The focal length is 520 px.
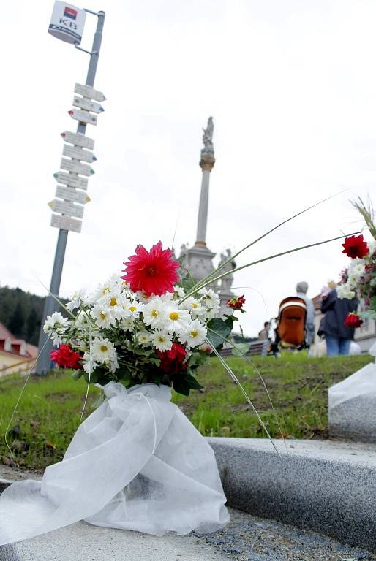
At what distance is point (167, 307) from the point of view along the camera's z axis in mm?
2041

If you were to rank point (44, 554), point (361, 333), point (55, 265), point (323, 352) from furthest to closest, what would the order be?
point (361, 333) → point (323, 352) → point (55, 265) → point (44, 554)

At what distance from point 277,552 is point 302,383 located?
3529 millimetres

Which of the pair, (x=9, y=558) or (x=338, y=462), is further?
(x=338, y=462)

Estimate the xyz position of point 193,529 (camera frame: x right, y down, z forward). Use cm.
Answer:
(2, 95, 199)

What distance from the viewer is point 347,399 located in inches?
132

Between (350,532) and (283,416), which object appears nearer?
(350,532)

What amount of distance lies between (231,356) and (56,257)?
500 centimetres

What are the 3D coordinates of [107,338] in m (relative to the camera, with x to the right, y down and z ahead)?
(-0.33, 0.24, 2.14)

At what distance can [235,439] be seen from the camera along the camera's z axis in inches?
115

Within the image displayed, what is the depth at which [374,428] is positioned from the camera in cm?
322

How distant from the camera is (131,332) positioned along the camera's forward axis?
2150 millimetres

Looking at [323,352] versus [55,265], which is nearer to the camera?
[55,265]

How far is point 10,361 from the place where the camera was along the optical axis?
4200 centimetres

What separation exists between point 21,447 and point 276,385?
2.67 m

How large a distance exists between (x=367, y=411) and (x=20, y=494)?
2130 mm

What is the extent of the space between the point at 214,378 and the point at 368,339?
19398 millimetres

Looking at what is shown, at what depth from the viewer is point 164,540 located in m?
1.85

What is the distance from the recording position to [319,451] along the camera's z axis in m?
2.46

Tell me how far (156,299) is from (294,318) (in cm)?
757

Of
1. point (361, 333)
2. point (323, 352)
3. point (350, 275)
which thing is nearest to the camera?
point (350, 275)

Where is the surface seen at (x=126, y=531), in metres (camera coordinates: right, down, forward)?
(-0.22, 0.91, 1.89)

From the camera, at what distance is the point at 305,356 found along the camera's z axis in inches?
395
